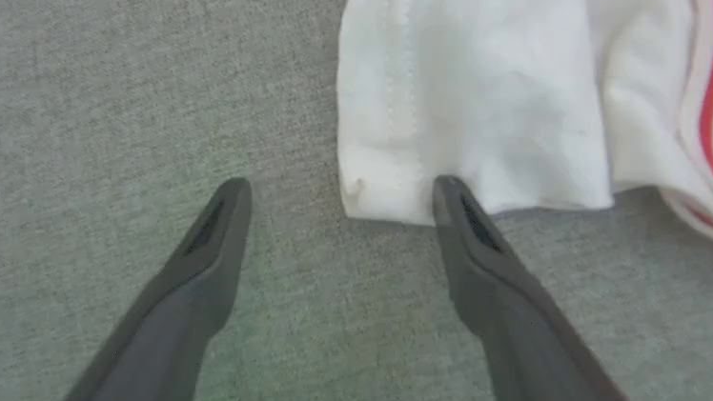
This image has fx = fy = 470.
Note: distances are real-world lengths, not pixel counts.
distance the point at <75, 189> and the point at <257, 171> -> about 0.048 m
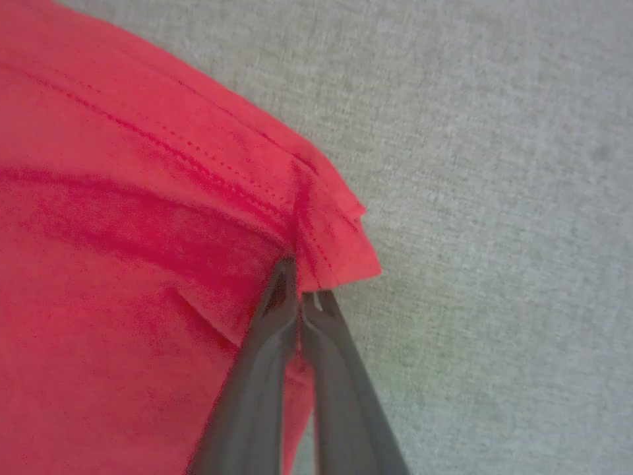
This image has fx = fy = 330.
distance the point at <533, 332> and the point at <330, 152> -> about 0.092 m
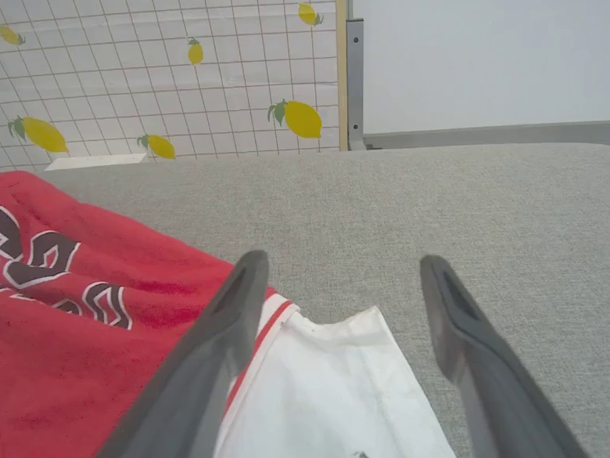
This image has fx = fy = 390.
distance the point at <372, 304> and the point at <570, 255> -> about 0.143 m
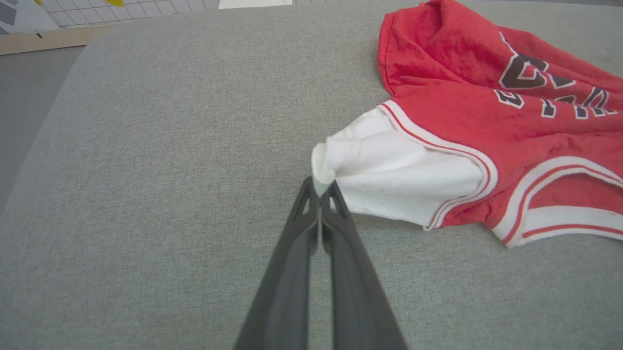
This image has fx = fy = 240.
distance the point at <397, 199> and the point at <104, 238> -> about 0.224 m
